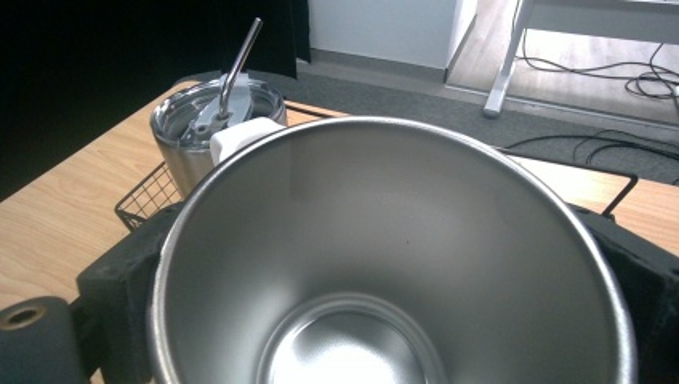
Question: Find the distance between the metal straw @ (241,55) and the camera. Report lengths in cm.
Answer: 22.6 cm, roughly.

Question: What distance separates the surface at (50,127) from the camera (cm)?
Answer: 104.3 cm from the camera.

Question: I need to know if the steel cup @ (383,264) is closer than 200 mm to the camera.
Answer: yep

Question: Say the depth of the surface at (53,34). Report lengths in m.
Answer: Roughly 0.995 m from the viewpoint.

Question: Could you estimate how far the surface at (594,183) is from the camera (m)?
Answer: Roughly 0.388 m from the viewpoint.

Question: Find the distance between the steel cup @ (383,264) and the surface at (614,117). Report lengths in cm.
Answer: ~191.4 cm

